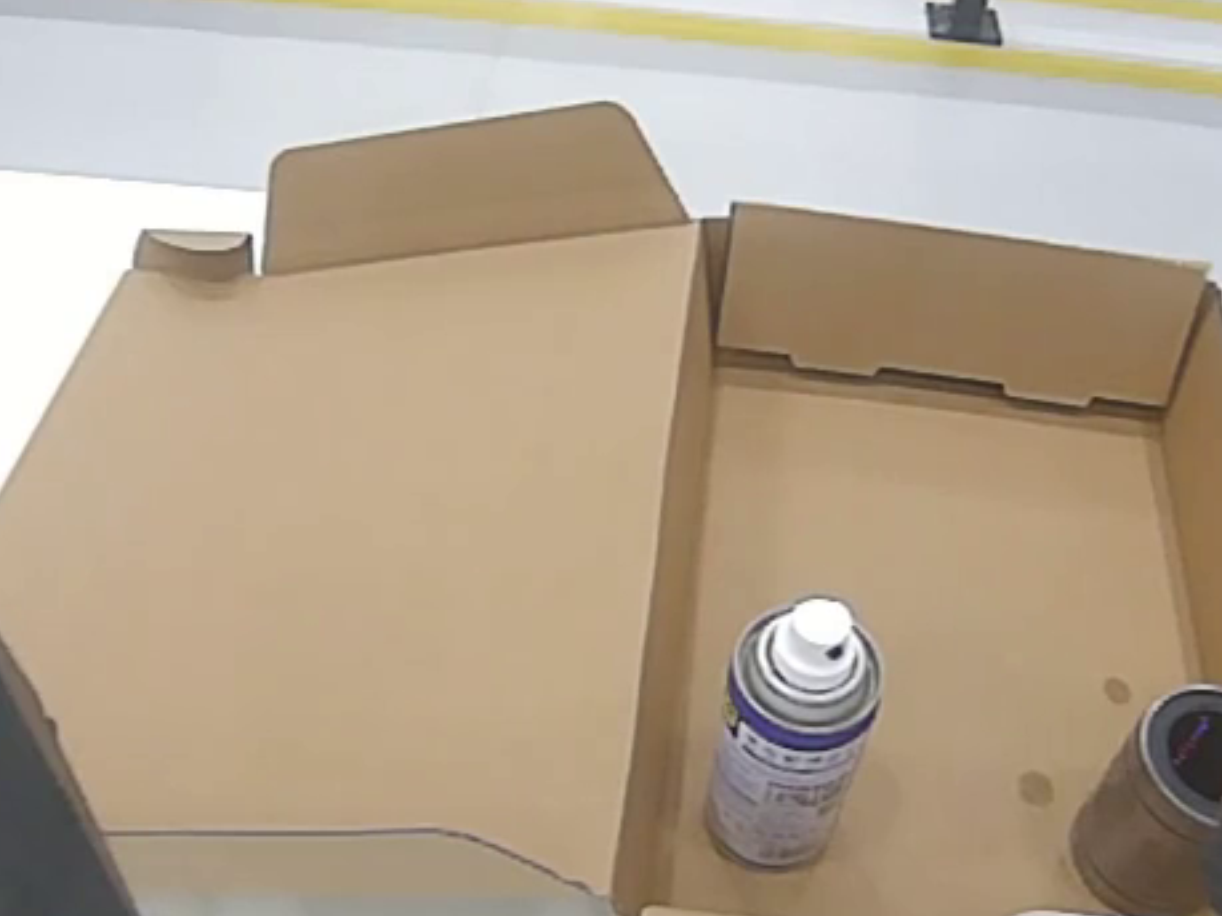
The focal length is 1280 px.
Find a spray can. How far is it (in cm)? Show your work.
Pixel: (794, 741)
Edges: (723, 721), (862, 745)
Span in the image = √((862 − 723)² + (745 − 721)²) = 141 px
Actual span ≈ 4.0 cm
Distance = focal length × actual span ÷ span in the image = 1280 × 4.0 ÷ 141 = 36.3 cm
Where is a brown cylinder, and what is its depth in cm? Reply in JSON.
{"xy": [1167, 797], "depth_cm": 37.4}
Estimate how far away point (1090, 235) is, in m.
1.996
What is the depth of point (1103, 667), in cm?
48.4
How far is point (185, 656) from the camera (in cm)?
43.4
